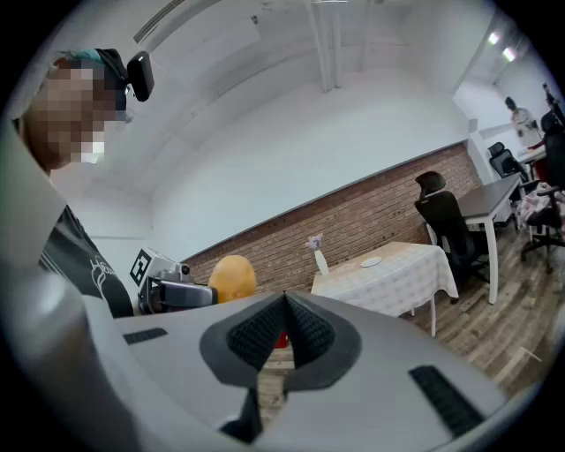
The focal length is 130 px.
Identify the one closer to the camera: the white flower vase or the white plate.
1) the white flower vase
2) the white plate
2
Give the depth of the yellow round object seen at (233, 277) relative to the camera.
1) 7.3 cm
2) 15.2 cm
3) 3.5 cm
2
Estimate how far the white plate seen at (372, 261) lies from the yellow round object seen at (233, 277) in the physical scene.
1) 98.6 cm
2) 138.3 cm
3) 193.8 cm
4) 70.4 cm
1
